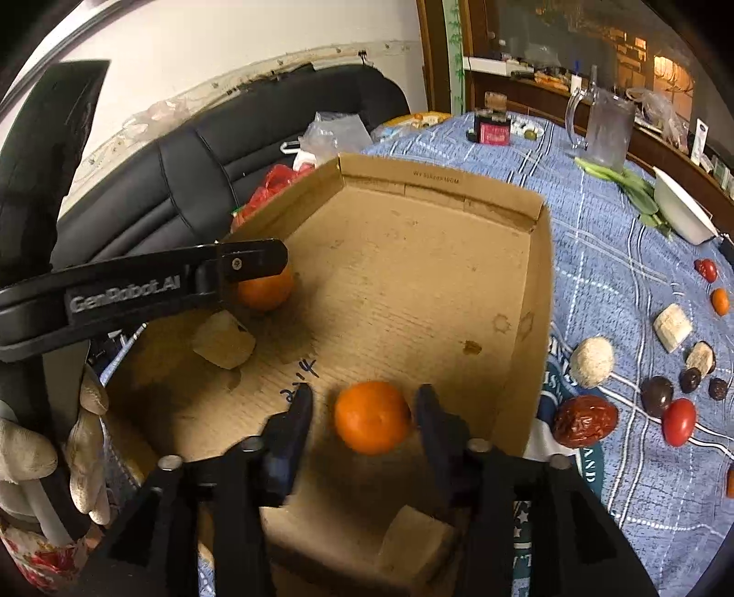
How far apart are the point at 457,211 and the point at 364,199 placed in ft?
0.290

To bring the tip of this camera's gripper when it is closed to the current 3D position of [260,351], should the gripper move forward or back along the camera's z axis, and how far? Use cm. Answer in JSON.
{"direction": "forward", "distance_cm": 3.6}

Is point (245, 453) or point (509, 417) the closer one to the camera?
point (245, 453)

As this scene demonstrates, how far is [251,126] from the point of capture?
0.771 metres

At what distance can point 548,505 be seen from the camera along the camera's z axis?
0.050 meters

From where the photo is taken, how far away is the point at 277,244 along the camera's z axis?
0.430ft

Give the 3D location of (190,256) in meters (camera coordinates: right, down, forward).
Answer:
(-0.051, -0.018, 0.070)

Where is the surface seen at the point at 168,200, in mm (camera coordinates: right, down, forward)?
(-648, -387, 718)

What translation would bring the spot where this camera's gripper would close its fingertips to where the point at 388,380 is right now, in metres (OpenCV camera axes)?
(0.013, -0.003, 0.018)

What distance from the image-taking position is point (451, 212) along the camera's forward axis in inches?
9.14

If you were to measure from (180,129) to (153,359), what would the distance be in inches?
39.29

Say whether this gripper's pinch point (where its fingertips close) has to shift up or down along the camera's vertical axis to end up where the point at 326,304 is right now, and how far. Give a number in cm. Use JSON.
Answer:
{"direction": "up", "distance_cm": 4.4}

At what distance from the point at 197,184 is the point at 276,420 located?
97.1 centimetres

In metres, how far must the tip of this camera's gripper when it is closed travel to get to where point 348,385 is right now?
0.020

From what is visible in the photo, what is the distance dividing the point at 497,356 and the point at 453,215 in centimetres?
13.7

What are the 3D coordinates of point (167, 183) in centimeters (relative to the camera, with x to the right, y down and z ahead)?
(-64.9, -44.5, 69.3)

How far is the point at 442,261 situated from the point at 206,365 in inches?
7.04

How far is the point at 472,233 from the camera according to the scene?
21.3cm

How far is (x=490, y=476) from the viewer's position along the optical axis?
6.2 centimetres

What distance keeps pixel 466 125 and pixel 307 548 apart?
571 mm

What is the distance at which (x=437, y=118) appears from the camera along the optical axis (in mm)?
976

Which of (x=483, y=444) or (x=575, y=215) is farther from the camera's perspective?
(x=575, y=215)

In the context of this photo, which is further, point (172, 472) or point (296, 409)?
point (296, 409)

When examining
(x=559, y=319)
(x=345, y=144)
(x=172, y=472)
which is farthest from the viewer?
(x=345, y=144)

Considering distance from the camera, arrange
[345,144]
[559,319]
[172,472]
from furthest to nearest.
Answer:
[345,144]
[559,319]
[172,472]

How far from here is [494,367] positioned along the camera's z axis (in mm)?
147

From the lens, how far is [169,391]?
154 millimetres
